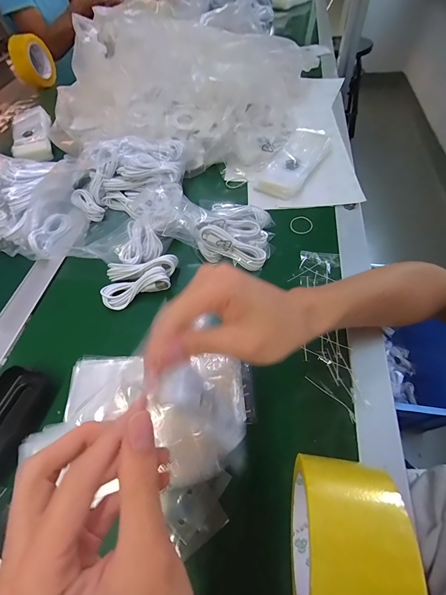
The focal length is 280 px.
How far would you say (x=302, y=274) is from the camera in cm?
37.3

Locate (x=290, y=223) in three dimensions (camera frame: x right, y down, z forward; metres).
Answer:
(0.104, -0.114, 0.430)

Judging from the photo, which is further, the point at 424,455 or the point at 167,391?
the point at 424,455

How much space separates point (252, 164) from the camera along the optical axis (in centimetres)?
51.1

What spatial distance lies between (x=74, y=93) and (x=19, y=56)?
0.416 metres

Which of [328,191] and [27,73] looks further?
[27,73]

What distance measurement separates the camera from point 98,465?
0.132m

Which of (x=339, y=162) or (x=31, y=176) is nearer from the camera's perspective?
(x=31, y=176)

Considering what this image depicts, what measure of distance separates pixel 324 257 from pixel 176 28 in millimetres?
488

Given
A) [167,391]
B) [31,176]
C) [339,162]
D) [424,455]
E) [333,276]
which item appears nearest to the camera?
[167,391]

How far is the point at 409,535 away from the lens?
15.4 centimetres

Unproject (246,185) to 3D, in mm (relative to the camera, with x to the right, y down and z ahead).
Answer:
(43, -204, 508)

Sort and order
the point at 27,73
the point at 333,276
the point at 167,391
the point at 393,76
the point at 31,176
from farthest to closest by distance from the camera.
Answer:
the point at 393,76
the point at 27,73
the point at 31,176
the point at 333,276
the point at 167,391

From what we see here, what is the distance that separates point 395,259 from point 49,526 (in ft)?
5.017

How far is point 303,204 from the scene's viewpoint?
0.453 metres

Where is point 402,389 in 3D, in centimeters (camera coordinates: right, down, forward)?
(62.2, 31.9, 96.4)

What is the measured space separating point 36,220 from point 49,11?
1.276m

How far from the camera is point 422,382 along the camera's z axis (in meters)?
0.910

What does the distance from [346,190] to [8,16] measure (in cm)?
139.6

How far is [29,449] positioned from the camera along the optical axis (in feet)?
0.872

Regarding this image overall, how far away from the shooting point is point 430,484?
1.347 feet

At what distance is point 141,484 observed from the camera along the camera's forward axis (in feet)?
0.418
